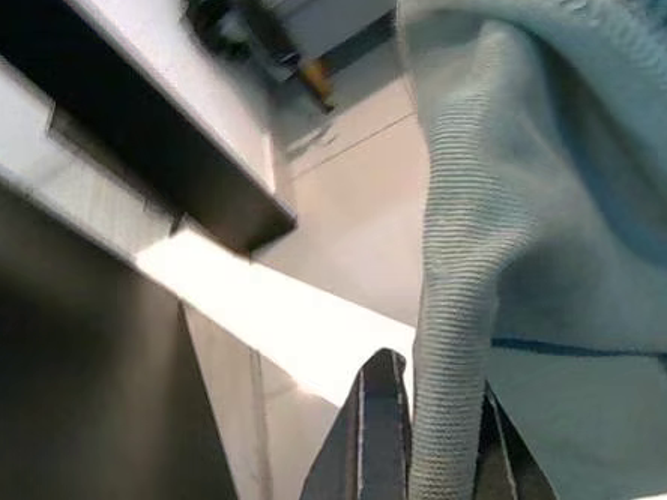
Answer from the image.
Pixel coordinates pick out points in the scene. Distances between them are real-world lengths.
Q1. Can you measure pixel <430, 198> to pixel <490, 203>?
A1. 0.3in

Q2. Is pixel <646, 5> more distant from the camera than 2in?
1: No 2: Yes
A2. 2: Yes

Q3. Pixel <490, 203> — depth?
1: 6.5in 2: 13.3in 3: 3.1in
A3. 3: 3.1in

Q4. Quick check: how far is pixel <603, 368> from pixel <494, 281>?
1: 2.8in 2: 1.2in 3: 1.8in
A4. 1: 2.8in

Q5. camera to pixel <603, 368> distance pls
1: 5.1in 2: 7.4in
A5. 1: 5.1in

Q6. Give me the range from the camera to pixel <494, 281>.
1: 5.9in 2: 3.0in 3: 11.5in
A6. 2: 3.0in

Q7. Tell me how far into the scene pixel <430, 198> sits, measured from the camera.
1: 7.3in 2: 3.3in
A7. 2: 3.3in

Q8. Between pixel <454, 39> and pixel <69, 11>, which is at greater depth?
1: pixel <454, 39> 2: pixel <69, 11>
A8. 2: pixel <69, 11>

